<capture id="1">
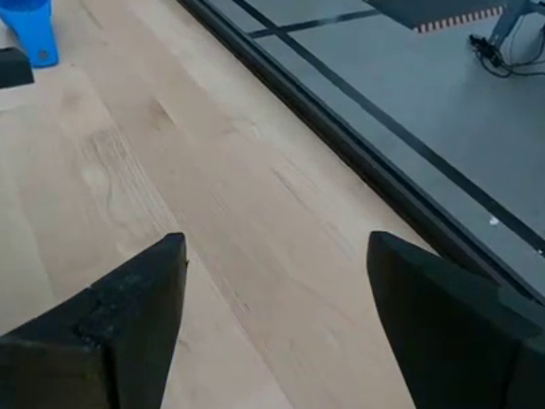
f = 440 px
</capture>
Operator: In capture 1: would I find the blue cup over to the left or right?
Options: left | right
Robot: left
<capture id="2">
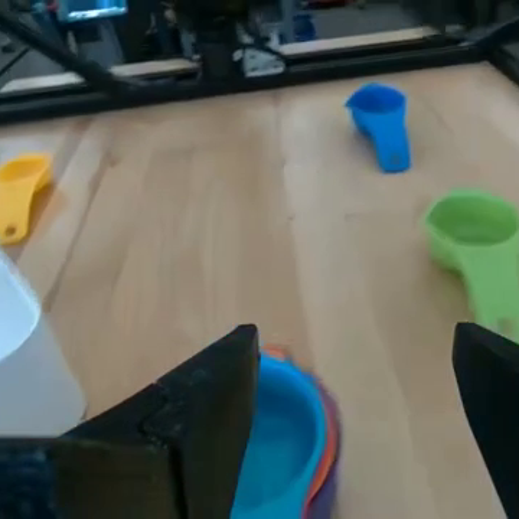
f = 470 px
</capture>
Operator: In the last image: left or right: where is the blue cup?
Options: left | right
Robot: right
